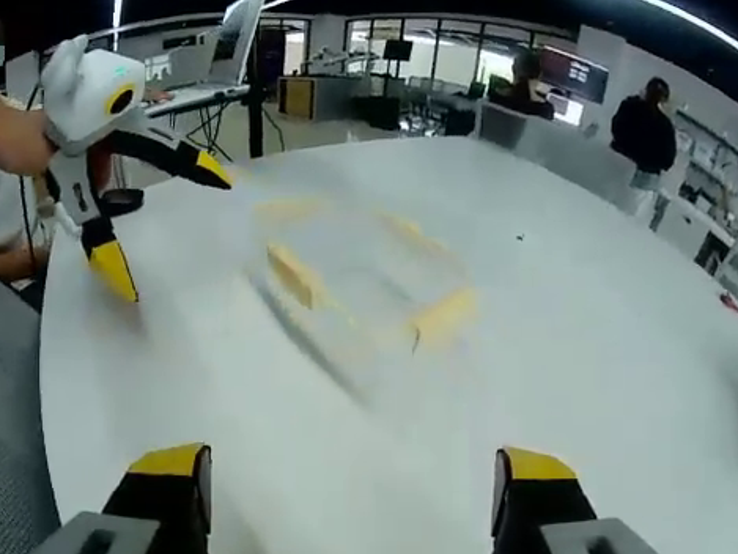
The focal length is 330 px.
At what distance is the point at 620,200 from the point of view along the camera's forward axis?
835mm

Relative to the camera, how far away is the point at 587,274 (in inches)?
15.98

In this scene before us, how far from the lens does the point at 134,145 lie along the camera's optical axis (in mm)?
224

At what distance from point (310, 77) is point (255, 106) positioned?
4.071 metres

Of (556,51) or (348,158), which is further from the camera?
(556,51)

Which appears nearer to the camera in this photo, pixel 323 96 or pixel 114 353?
pixel 114 353

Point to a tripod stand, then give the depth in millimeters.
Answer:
[255, 60], 667 millimeters

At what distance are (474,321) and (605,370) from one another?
15.1 centimetres

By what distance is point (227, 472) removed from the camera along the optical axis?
16.2cm

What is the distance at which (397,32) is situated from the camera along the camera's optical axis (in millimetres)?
4739

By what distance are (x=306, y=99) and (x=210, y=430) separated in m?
4.900

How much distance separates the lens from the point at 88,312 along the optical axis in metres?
0.243

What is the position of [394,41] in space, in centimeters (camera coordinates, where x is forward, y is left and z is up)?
(375.8, -40.4, 327.4)

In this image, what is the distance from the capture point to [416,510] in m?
0.159

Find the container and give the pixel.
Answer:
[359,280]

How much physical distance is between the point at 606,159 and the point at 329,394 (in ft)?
3.768

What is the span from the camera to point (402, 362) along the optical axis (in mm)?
252

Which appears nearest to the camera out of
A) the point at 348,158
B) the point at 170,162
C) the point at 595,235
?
the point at 170,162

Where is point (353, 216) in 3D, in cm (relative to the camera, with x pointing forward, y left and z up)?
(44.4, 2.1, 8.2)
